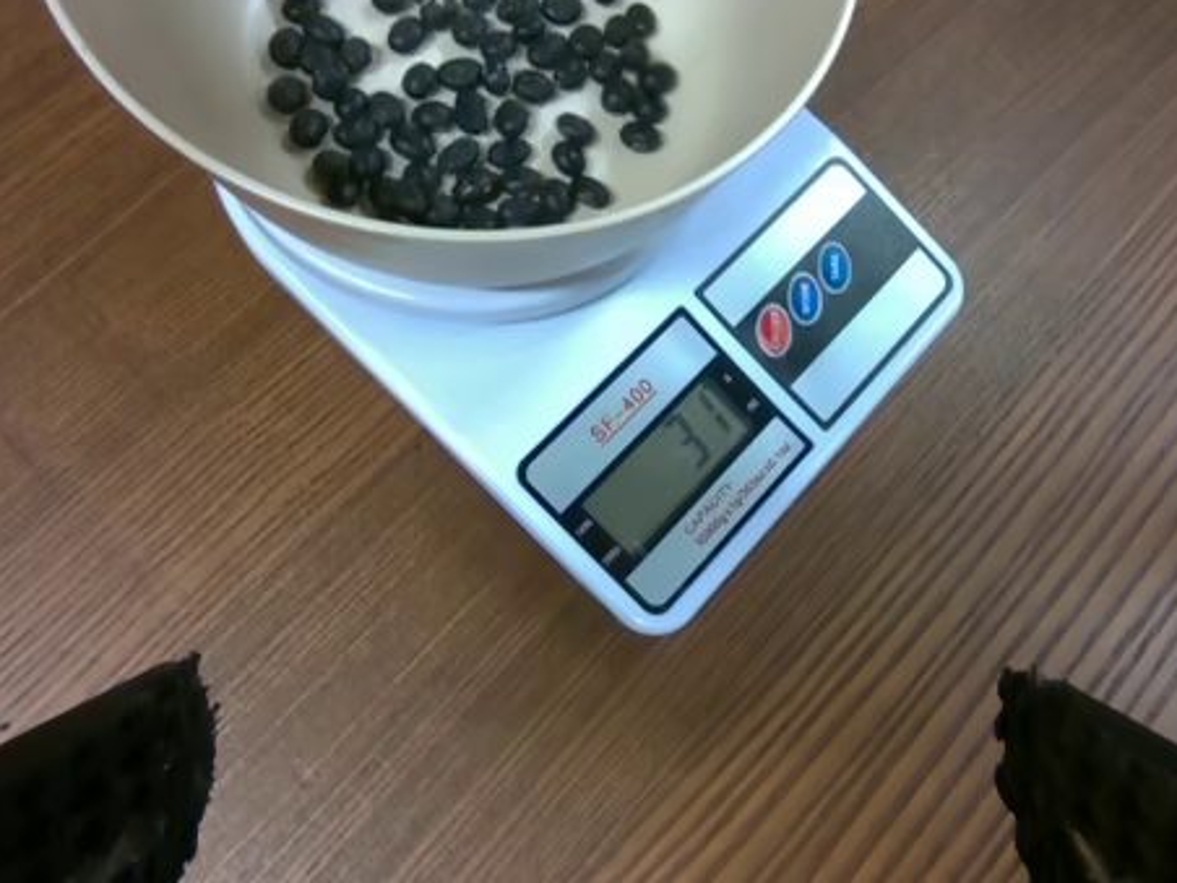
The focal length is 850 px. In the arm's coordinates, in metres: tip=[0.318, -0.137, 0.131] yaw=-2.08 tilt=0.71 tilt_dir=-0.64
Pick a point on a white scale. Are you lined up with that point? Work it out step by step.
White scale: pixel (649, 415)
Going straight down, the gripper lands at: (560, 665)
Offset right in the image ≈ 0.022 m
Offset up in the image ≈ 0.067 m
Image right, in the arm's axes = (cos(yaw), sin(yaw)) = (cos(-2.08), sin(-2.08)) = (-0.487, -0.873)
Image up, in the arm's axes = (-sin(yaw), cos(yaw)) = (0.873, -0.487)
Move = offset right · image right + offset up · image up = 0.022 · (-0.487, -0.873) + 0.067 · (0.873, -0.487) = (0.048, -0.052) m
Goal = tip + move = (0.318, -0.137) + (0.048, -0.052) = (0.366, -0.189) m
Distance to move = √(0.048² + (-0.052)²) = 0.071 m
Lined up (within 0.02 m)? 0.071 ≥ 0.02, so no
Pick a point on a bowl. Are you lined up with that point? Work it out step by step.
Bowl: pixel (167, 9)
Going straight down, the gripper lands at: (560, 665)
Offset right in the image ≈ -0.098 m
Offset up in the image ≈ 0.145 m
Image right, in the arm's axes = (cos(yaw), sin(yaw)) = (cos(-2.08), sin(-2.08)) = (-0.487, -0.873)
Image up, in the arm's axes = (-sin(yaw), cos(yaw)) = (0.873, -0.487)
Move = offset right · image right + offset up · image up = -0.098 · (-0.487, -0.873) + 0.145 · (0.873, -0.487) = (0.174, 0.015) m
Goal = tip + move = (0.318, -0.137) + (0.174, 0.015) = (0.492, -0.122) m
Distance to move = √(0.174² + 0.015²) = 0.175 m
Lined up (within 0.02 m)? 0.175 ≥ 0.02, so no
